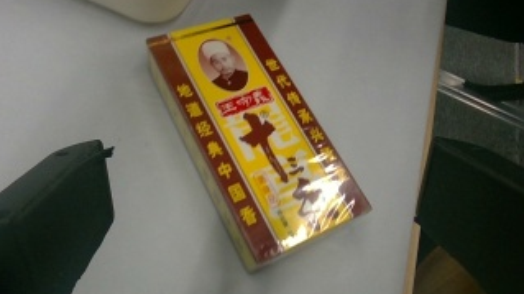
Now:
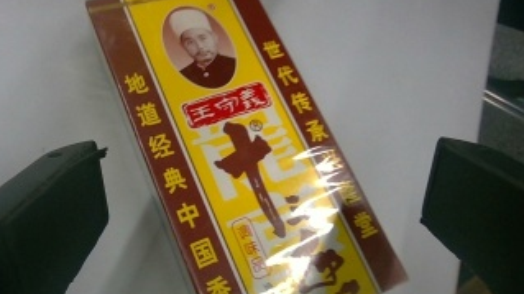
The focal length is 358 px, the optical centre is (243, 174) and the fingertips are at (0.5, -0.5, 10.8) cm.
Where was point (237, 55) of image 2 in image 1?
[248, 69]
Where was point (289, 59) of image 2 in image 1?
[284, 70]
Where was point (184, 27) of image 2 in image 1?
[212, 52]
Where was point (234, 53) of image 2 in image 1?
[246, 68]
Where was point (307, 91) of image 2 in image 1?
[297, 90]
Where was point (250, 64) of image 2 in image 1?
[257, 75]
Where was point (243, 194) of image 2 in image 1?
[259, 157]
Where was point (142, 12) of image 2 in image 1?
[183, 44]
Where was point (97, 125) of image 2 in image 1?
[154, 121]
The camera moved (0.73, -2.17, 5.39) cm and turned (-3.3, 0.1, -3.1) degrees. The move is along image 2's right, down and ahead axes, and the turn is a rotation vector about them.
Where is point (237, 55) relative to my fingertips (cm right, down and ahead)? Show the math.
In image 1: (248, 69)
Lens distortion: small
With the camera's turn undone = (248, 69) rotated by (3.3, -0.1, 3.1) degrees = (254, 47)
Shift in x = 254 - 237 = 17 px
Pixels from centre = 254 - 243 = 11 px
Depth = (focal length * move right - pixels from centre * move ahead) / shift = (358 * 0.73 - 11 * 5.39) / 17 = (261.34 - 59.29) / 17 = 202.05 / 17 = 11.9 cm
Right of the camera = (x - centre x) * depth / focal length = (237 - 243) * 11.9 / 358 = -0.2 cm
Down from the camera = (y - centre y) * depth / focal length = (55 - 174) * 11.9 / 358 = -4.0 cm
From the fingertips = (right, down, depth) - fingertips = (-0.2, -4.0, 11.9) - (0.5, -0.5, 10.8) = (-0.7, -3.5, 1.1) cm
Between the fingers? no
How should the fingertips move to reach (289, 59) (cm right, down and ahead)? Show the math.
In image 1: (284, 70)
Lens distortion: small
With the camera's turn undone = (284, 70) rotated by (3.3, -0.1, 3.1) degrees = (290, 50)
Shift in y = 50 - 59 = -9 px, too small to triangulate
Depth: about 12.1 cm
Right of the camera = (x - centre x) * depth / focal length = (289 - 243) * 12.1 / 358 = 1.6 cm
Down from the camera = (y - centre y) * depth / focal length = (59 - 174) * 12.1 / 358 = -3.9 cm
From the fingertips = (right, down, depth) - fingertips = (1.6, -3.9, 12.1) - (0.5, -0.5, 10.8) = (1.1, -3.4, 1.3) cm
Between the fingers? no
